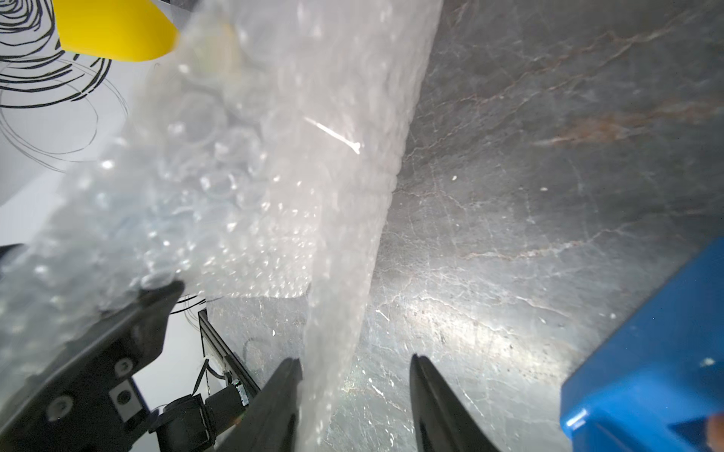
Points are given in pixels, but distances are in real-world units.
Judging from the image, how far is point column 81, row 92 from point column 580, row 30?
77 centimeters.
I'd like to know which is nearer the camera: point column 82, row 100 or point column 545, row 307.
Point column 545, row 307.
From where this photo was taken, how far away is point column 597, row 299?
12 centimeters.
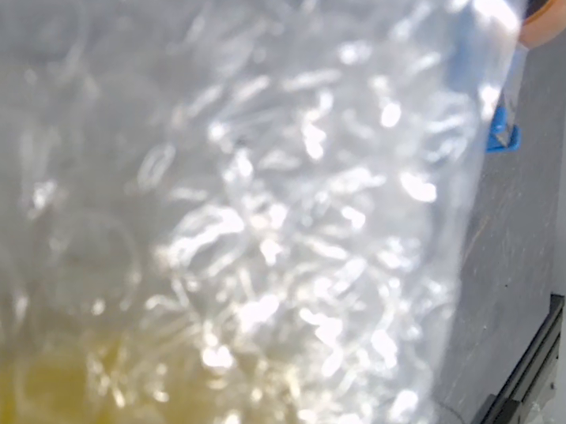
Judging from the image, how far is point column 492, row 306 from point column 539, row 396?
23 centimeters.
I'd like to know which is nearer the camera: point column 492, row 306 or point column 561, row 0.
Point column 561, row 0.
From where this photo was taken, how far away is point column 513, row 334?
56 centimeters.
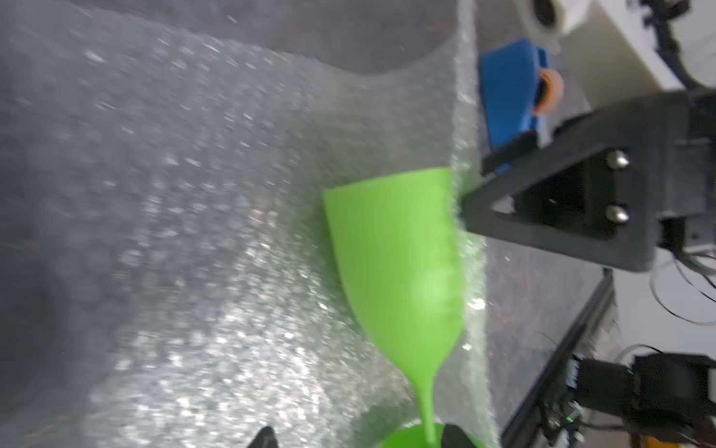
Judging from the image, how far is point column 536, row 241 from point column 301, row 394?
15 centimeters.
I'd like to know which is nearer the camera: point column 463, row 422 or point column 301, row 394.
Point column 301, row 394.
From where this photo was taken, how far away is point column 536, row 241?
15 centimeters.
